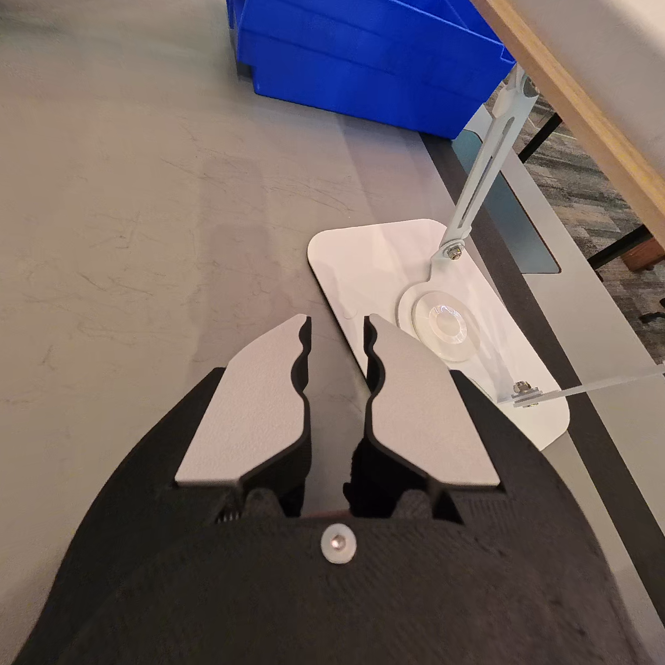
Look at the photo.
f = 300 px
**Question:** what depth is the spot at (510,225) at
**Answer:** about 355 mm

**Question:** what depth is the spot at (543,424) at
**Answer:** about 229 mm

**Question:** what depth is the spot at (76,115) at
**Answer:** about 232 mm

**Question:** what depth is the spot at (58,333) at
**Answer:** about 163 mm

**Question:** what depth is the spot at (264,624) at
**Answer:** about 41 mm

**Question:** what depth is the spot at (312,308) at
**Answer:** about 218 mm

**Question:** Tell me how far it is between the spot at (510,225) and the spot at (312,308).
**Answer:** about 291 mm

